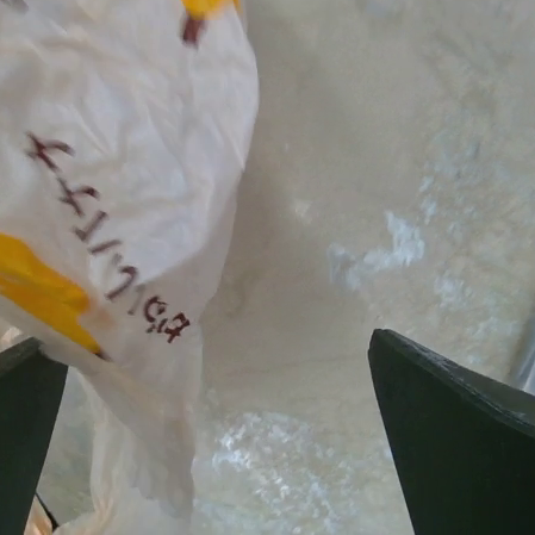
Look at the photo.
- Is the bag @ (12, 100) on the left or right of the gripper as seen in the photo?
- From what I can see, left.
